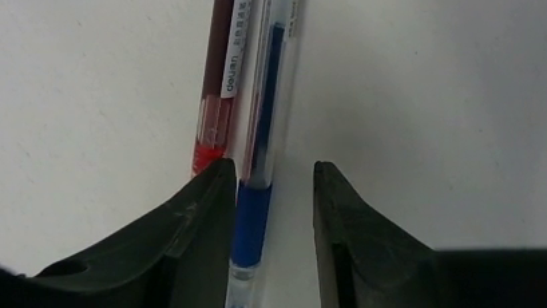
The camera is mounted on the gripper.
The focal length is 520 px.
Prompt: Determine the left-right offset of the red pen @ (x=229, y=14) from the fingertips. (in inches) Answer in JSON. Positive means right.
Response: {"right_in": -0.4}

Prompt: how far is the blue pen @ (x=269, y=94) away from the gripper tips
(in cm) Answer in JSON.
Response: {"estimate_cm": 2.2}

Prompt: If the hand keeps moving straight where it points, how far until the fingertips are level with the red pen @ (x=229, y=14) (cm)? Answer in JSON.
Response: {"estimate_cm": 2.4}

